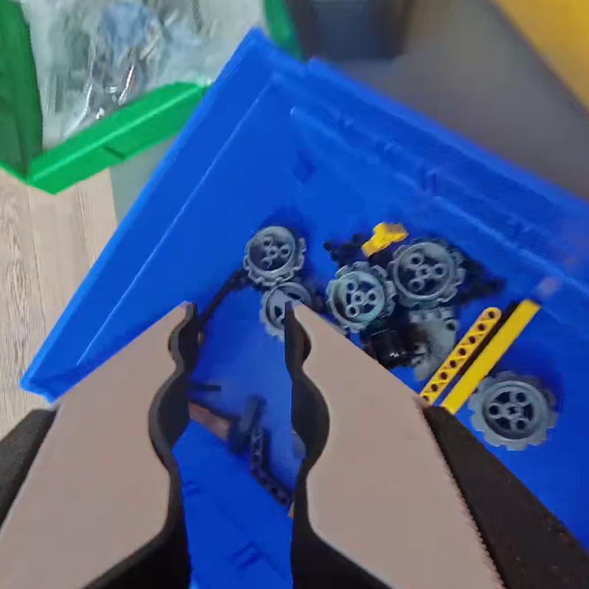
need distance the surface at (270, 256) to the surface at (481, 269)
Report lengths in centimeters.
Approximately 12.0cm
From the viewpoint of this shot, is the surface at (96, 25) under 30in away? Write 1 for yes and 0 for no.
1
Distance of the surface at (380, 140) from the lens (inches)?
Approximately 9.5in
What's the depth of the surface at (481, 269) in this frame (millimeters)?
Approximately 282mm
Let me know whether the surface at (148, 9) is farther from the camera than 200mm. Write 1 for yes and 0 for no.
1
